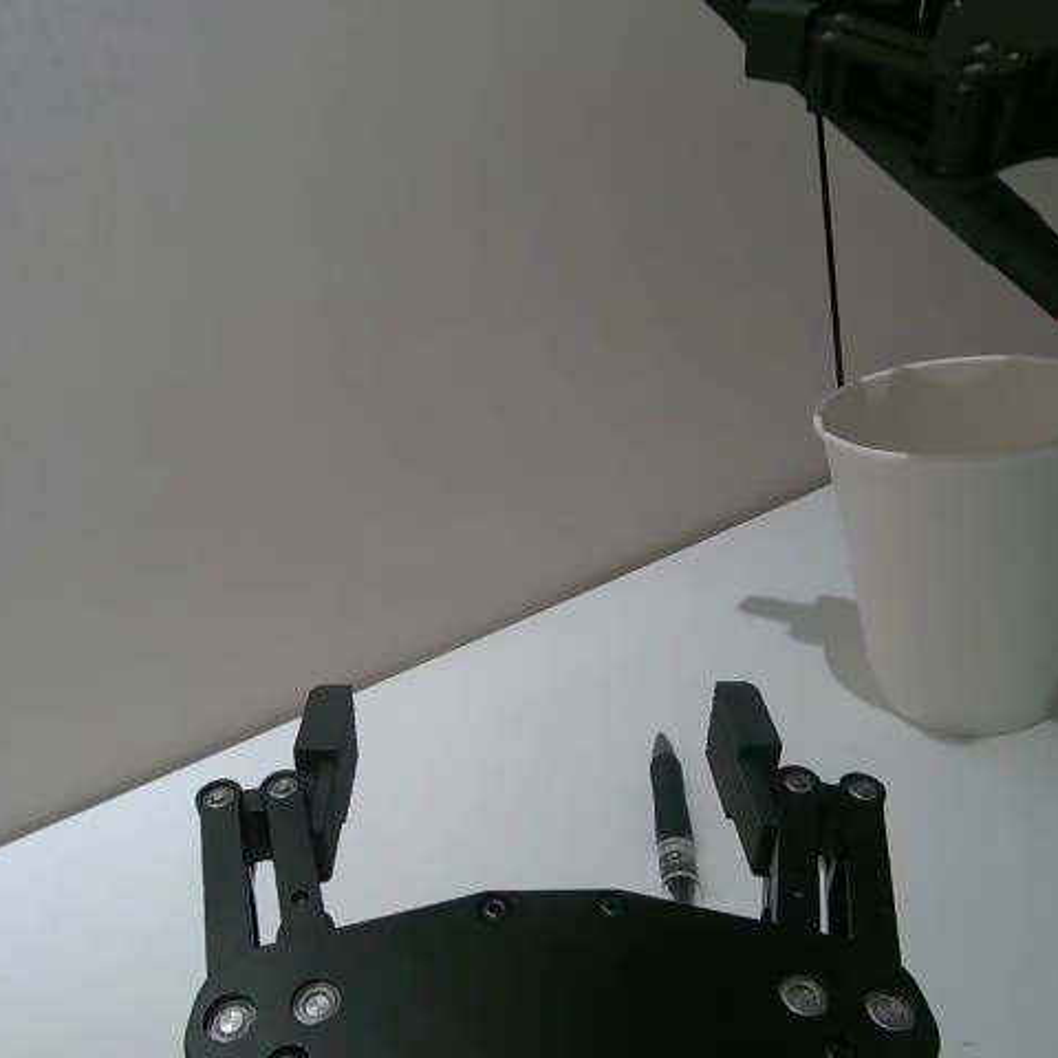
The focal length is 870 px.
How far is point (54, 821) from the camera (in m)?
0.39
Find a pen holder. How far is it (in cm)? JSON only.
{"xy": [968, 554], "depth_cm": 27.0}
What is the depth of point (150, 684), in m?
0.38
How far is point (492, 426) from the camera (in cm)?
40.9
